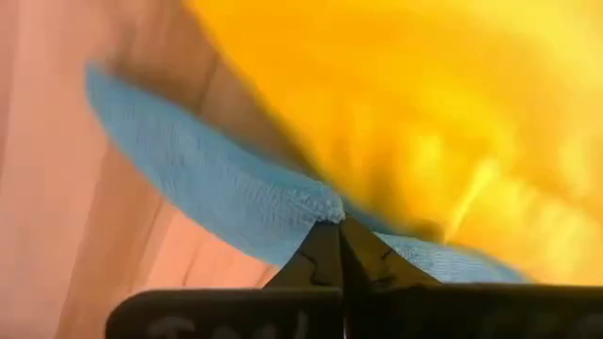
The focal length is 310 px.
Question: I want the one farther from the camera, the point at <357, 303> or the point at <185, 65>.
Answer: the point at <185, 65>

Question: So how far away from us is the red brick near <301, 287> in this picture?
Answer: can't see any red brick

Question: Please report the distance between the lens and the point at <465, 208>.
Answer: ~17.5 centimeters

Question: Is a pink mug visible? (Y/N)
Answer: N

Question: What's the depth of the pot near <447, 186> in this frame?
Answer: no pot in this image

